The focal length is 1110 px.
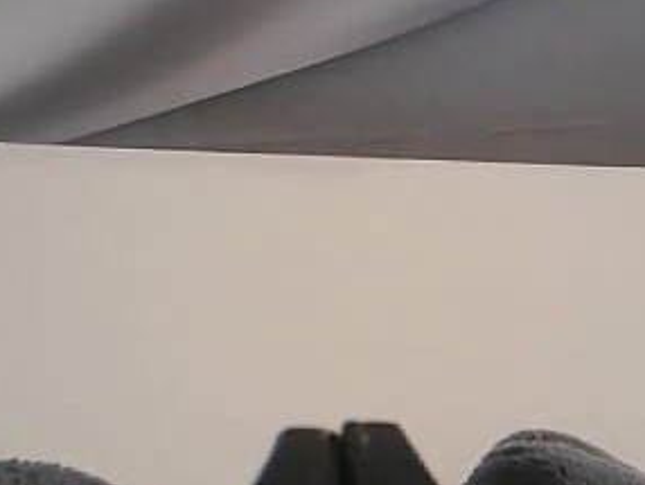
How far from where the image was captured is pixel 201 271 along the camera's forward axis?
0.574 metres

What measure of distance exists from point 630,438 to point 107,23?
790mm

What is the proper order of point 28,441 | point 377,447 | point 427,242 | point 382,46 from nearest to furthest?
point 377,447, point 28,441, point 427,242, point 382,46

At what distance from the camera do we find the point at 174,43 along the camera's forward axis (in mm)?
1111

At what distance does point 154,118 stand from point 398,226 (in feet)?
1.942

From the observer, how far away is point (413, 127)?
114.9 centimetres

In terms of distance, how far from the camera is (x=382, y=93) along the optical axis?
3.717ft

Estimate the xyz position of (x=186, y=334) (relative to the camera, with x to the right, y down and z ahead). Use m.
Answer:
(-0.064, 0.043, 0.520)

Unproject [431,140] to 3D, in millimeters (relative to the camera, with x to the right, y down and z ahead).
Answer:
(114, -106, 1156)

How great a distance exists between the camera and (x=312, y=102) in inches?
44.89

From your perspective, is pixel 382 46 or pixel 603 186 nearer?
pixel 603 186

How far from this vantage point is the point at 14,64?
1124 mm

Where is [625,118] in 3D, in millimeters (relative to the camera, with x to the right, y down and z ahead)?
(310, -127, 1136)

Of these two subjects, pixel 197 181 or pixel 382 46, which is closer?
pixel 197 181

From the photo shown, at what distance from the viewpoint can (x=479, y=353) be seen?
508mm

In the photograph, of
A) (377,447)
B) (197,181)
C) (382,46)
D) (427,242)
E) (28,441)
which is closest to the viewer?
(377,447)

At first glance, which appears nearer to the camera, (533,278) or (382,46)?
(533,278)

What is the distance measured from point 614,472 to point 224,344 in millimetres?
204

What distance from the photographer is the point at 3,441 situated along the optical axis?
1.476 feet

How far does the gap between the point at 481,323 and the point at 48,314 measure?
20.8 centimetres

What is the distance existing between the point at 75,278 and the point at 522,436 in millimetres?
266

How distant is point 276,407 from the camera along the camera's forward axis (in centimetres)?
47.0

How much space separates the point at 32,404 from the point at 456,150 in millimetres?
755
